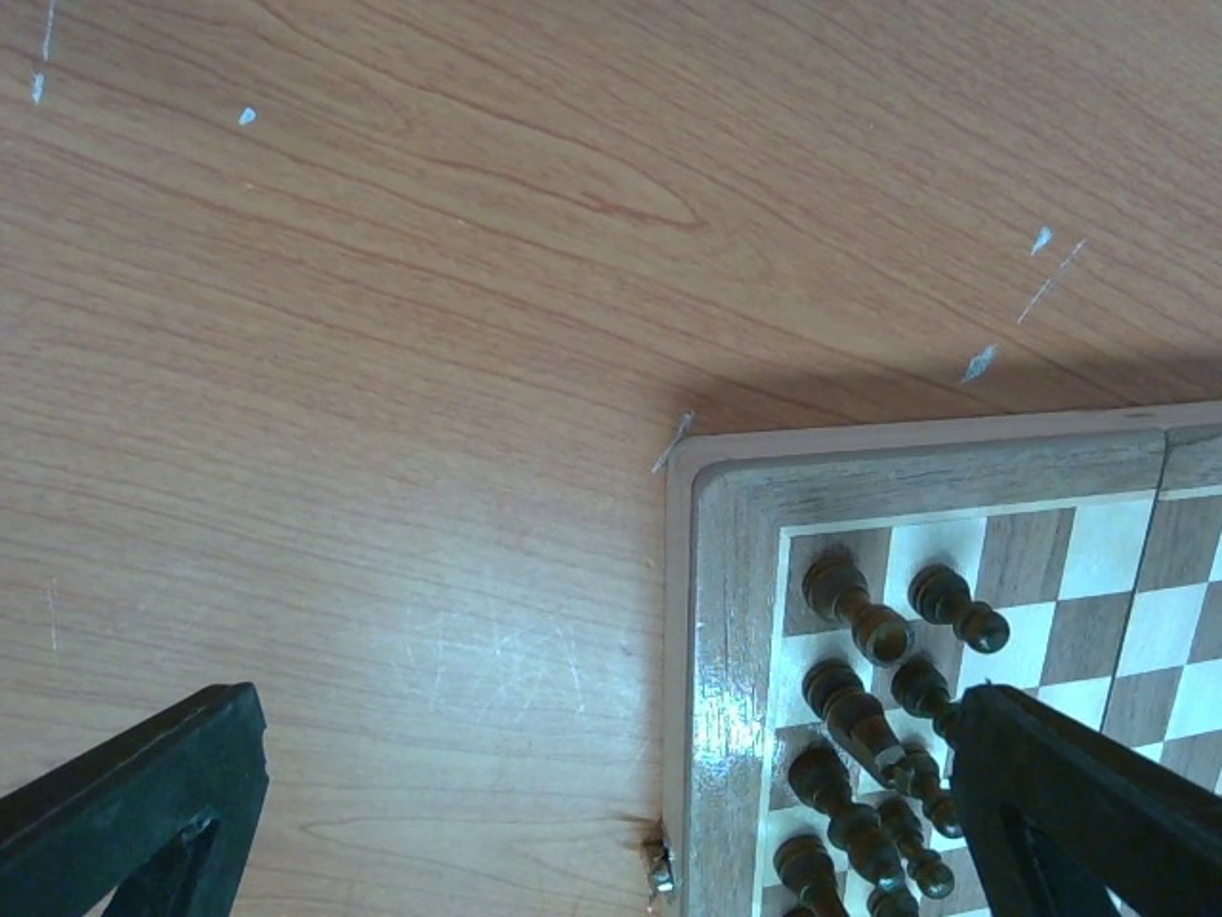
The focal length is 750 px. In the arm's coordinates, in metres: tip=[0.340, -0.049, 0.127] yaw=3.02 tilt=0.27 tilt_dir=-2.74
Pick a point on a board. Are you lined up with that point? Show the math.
Board: at (1079, 524)
Where the gripper would land: (509, 471)
Error right in the image ≈ 0.163 m
Error up in the image ≈ -0.020 m
Image right, in the arm's axes = (cos(yaw), sin(yaw)) = (cos(3.02), sin(3.02)) = (-0.993, 0.121)
Image up, in the arm's axes = (-sin(yaw), cos(yaw)) = (-0.121, -0.993)
Move = error right × image right + error up × image up = 0.163 × (-0.993, 0.121) + (-0.020) × (-0.121, -0.993) = (-0.159, 0.040) m
New position = tip + move = (0.340, -0.049) + (-0.159, 0.040) = (0.181, -0.009) m
Distance to move = √((-0.159)² + 0.040²) = 0.164 m
Lined up (within 0.02 m)? 0.164 ≥ 0.02, so no
